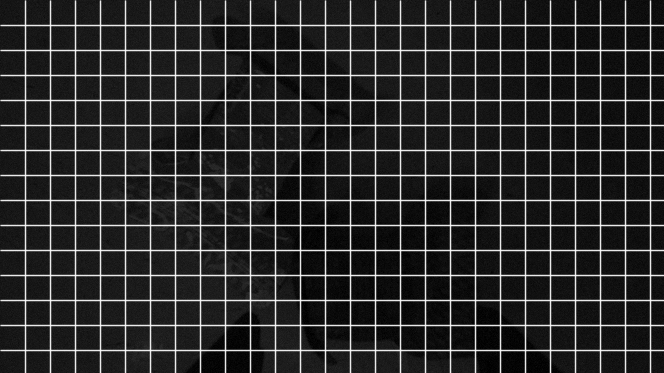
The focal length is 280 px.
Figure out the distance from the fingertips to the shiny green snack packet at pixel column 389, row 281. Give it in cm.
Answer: 1.5 cm
